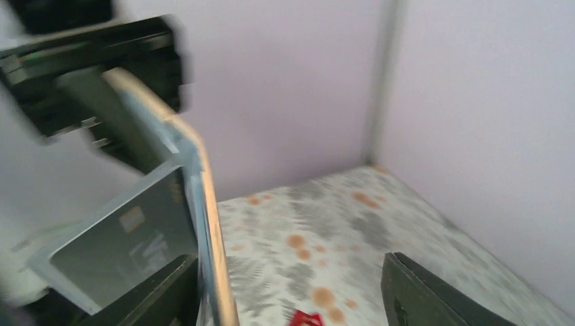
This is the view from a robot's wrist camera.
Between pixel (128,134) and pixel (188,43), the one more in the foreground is pixel (128,134).
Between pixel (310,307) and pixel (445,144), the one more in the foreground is pixel (310,307).
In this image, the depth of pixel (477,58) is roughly 56.9 centimetres.
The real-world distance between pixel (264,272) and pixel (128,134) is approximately 49.6 centimetres.
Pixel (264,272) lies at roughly 58.9 centimetres from the camera.
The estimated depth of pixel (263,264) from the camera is 60.4 centimetres.
